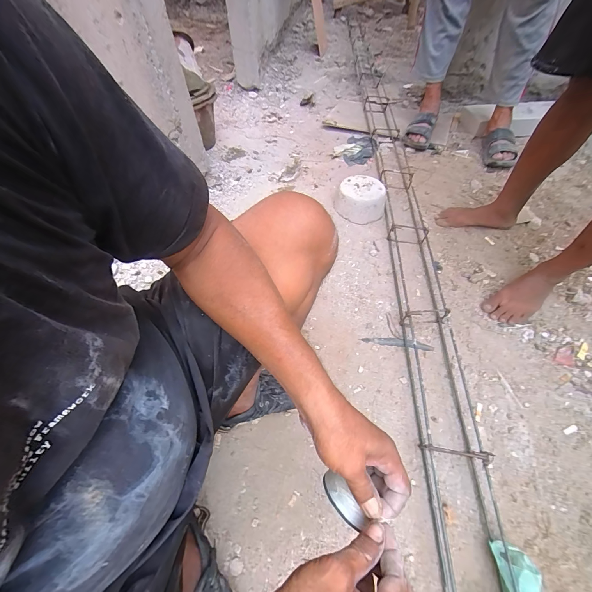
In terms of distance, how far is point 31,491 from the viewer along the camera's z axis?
188mm

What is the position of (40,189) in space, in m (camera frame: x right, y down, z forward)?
(-0.138, -0.058, 0.155)

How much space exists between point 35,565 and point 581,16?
3.559ft

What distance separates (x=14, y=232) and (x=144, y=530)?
28.0 centimetres

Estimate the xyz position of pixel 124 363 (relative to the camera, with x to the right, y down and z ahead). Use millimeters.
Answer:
(-138, 55, 232)

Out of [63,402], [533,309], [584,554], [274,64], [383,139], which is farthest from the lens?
[274,64]

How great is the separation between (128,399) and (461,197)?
1.221 metres

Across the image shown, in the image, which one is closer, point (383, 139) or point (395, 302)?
point (395, 302)

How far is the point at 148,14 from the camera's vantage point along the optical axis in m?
0.720

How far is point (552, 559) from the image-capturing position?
1.678 ft

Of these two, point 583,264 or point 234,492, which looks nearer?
point 234,492

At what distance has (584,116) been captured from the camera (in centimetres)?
65.6

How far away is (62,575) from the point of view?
21.4cm

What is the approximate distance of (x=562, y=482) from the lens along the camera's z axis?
1.892 feet

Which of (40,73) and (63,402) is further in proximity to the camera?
(63,402)

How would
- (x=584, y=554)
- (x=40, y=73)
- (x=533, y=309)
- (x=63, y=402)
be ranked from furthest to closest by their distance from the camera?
(x=533, y=309) → (x=584, y=554) → (x=63, y=402) → (x=40, y=73)

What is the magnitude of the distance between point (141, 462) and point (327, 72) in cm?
220.8

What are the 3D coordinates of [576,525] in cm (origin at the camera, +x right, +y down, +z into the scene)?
(52.5, 43.0, 53.5)

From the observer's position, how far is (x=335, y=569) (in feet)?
0.804

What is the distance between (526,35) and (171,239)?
1563 millimetres

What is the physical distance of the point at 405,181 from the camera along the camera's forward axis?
42.77 inches

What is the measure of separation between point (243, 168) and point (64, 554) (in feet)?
4.185

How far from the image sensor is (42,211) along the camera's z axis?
15.7 cm
